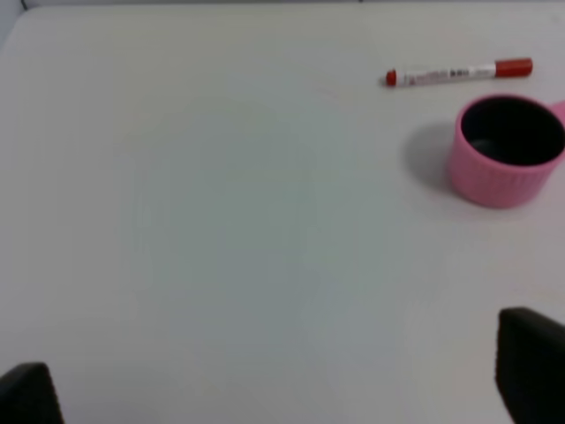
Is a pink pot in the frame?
yes
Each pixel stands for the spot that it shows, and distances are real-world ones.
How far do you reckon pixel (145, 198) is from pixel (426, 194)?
24.5cm
